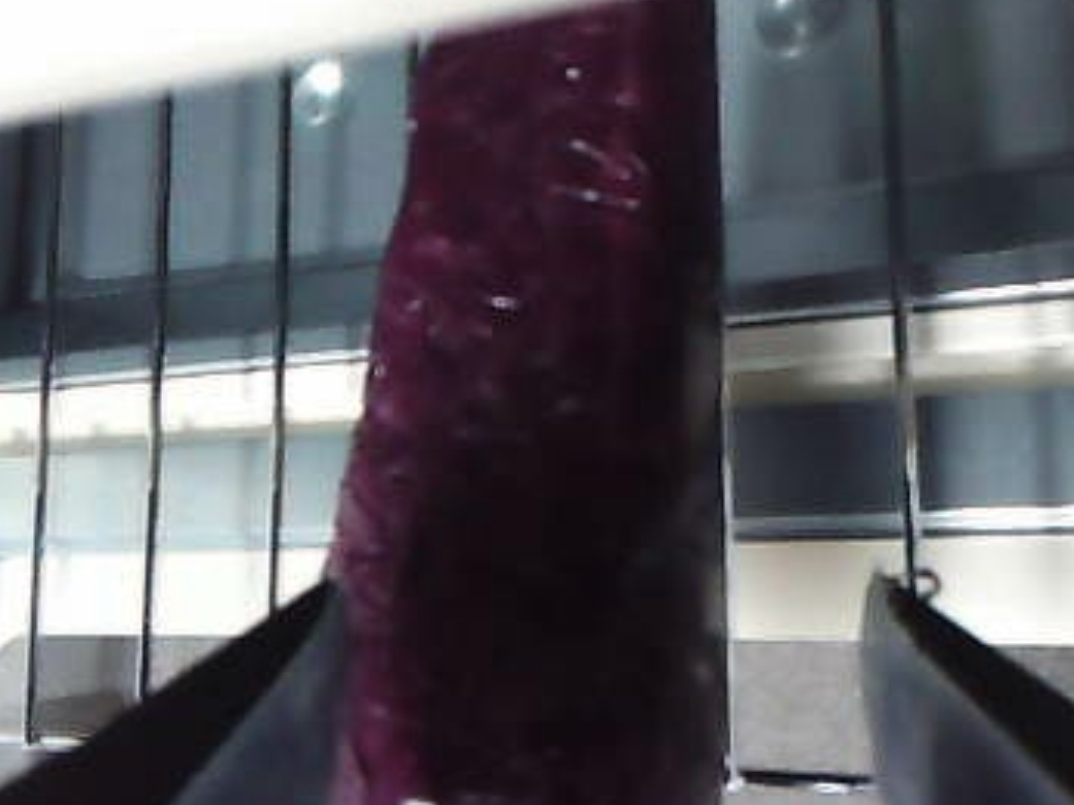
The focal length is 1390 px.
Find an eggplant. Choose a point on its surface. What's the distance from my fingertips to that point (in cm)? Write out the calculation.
Where the fingertips would meet: pixel (615, 615), depth ≈ 13.4 cm
Eggplant: pixel (524, 558), depth ≈ 12.9 cm
Ahead = object depth - fingertip depth = 12.9 - 13.4 = -0.5 cm
Right of the fingertips ≈ -0.8 cm
Down from the fingertips ≈ -0.6 cm
Straight-line distance = √(ahead² + right² + down²) = √((-0.5)² + (-0.8)² + (-0.6)²) = 1.1 cm
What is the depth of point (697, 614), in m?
0.14
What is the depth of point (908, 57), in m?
0.21
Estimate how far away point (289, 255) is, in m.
0.26
